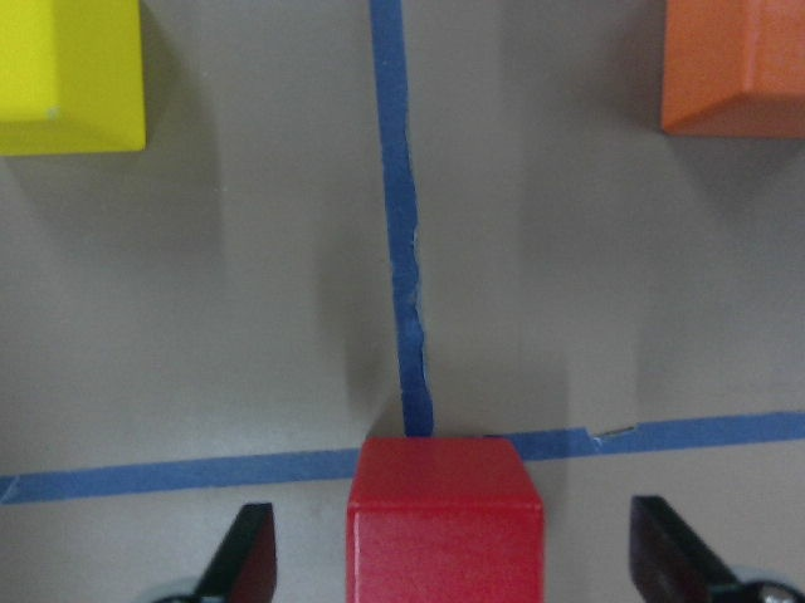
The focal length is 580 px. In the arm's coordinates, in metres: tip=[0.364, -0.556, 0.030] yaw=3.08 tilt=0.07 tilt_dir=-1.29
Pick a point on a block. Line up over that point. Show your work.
Block: pixel (445, 511)
Going straight down, the gripper lands at: (449, 515)
Gap right in the image ≈ -0.001 m
Gap up in the image ≈ 0.007 m
Image right, in the arm's axes = (cos(yaw), sin(yaw)) = (cos(3.08), sin(3.08)) = (-0.998, 0.062)
Image up, in the arm's axes = (-sin(yaw), cos(yaw)) = (-0.062, -0.998)
Move = gap right × image right + gap up × image up = -0.001 × (-0.998, 0.062) + 0.007 × (-0.062, -0.998) = (0.001, -0.007) m
Target = tip + move = (0.364, -0.556) + (0.001, -0.007) = (0.365, -0.563) m
Length of the move = √(0.001² + (-0.007)²) = 0.007 m
Lined up already (within 0.02 m)? 0.007 < 0.02, so yes
